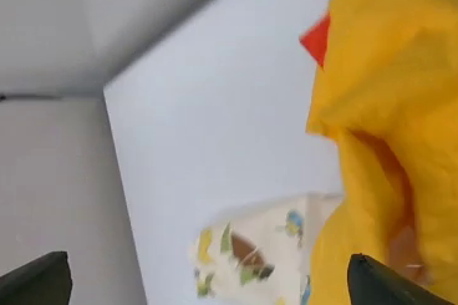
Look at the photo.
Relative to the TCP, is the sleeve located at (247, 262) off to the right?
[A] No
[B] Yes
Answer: B
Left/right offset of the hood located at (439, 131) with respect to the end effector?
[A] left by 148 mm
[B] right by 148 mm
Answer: B
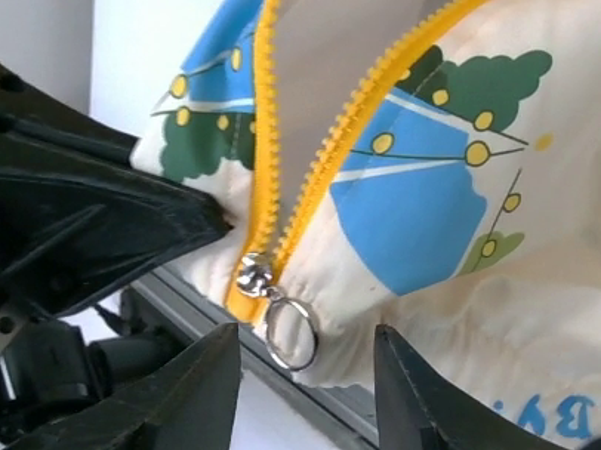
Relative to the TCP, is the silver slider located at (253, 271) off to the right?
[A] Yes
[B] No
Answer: B
